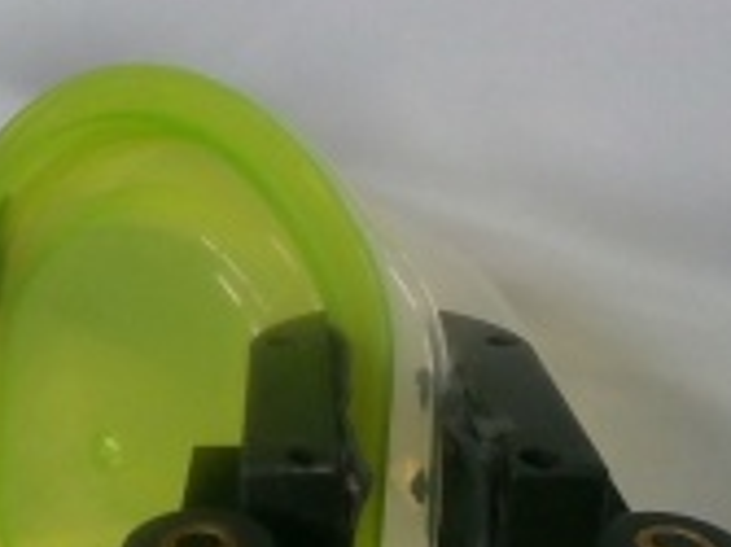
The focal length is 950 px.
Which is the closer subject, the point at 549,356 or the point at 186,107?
the point at 186,107

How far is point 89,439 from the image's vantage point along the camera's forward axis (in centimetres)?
14.9

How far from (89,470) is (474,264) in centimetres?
9.2

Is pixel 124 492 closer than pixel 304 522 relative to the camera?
No

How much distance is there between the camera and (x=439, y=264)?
20.6cm

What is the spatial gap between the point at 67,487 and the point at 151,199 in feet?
0.164

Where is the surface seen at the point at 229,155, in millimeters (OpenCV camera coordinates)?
(-21, -18, 145)

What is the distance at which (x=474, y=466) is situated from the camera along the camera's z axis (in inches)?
3.24

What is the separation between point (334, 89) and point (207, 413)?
133 millimetres

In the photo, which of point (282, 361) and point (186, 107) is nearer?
point (282, 361)

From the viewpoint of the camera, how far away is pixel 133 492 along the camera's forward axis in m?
0.141

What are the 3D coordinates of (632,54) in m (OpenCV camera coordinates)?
(0.056, -0.046, 0.211)

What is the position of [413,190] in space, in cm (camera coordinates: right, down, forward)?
(1.0, -1.8, 21.9)

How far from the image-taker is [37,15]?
334 mm

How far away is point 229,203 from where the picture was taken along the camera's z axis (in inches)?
5.74

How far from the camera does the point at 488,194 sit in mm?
210

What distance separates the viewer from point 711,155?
0.625ft

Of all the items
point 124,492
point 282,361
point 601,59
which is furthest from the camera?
point 601,59

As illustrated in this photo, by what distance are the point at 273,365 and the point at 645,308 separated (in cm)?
10.1

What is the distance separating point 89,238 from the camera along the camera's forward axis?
159 millimetres

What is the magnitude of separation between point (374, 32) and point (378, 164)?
4.3 centimetres

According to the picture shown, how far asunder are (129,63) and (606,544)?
0.832 ft

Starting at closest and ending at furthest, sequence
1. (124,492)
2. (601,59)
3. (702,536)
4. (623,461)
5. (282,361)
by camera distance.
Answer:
1. (702,536)
2. (282,361)
3. (124,492)
4. (623,461)
5. (601,59)
